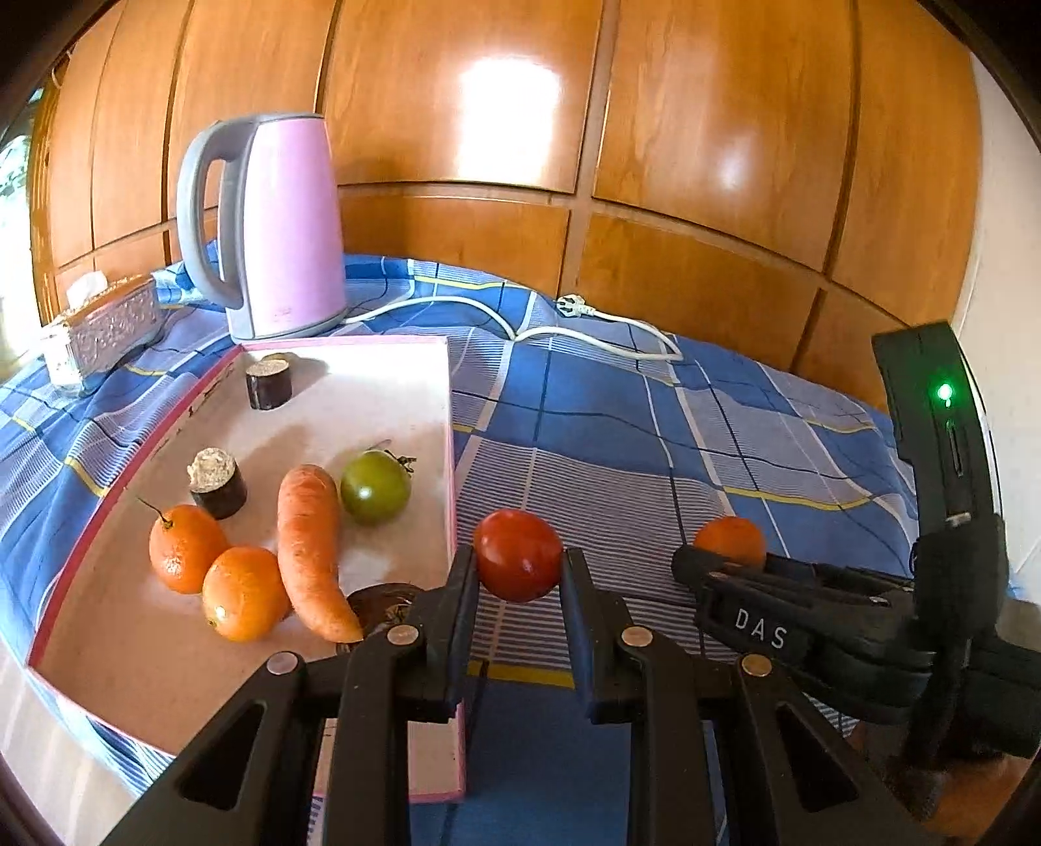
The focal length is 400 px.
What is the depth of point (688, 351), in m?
0.457
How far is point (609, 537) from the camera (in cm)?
20.4
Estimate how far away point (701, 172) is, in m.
0.381
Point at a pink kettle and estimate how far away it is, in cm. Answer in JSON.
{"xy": [280, 245], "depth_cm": 28.7}
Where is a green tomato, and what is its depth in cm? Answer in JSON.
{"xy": [377, 480], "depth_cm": 16.9}
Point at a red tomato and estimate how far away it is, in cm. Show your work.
Location: (518, 547)
Endpoints: (511, 601), (521, 510)
Size in the image = √((521 - 511)² + (601 - 510)²) = 92 px
True size ≈ 2.8 cm
Distance = focal length · true size / size in the image = 400 · 2.8 / 92 = 12.2 cm
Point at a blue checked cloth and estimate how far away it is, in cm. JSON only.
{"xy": [626, 453], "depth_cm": 27.1}
